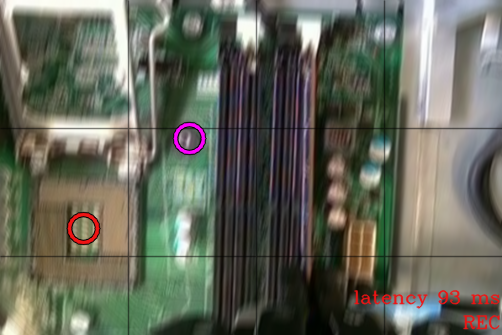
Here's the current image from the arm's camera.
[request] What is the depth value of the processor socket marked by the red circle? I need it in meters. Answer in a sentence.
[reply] The distance from the camera to the processor socket marked by the red circle is 0.188 meters.
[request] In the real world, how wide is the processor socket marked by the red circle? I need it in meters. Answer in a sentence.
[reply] Edge to edge, the processor socket marked by the red circle spans 0.040 meters.
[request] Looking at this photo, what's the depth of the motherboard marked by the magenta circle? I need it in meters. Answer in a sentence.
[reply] The picture puts the motherboard marked by the magenta circle at a depth of 0.186 meters.
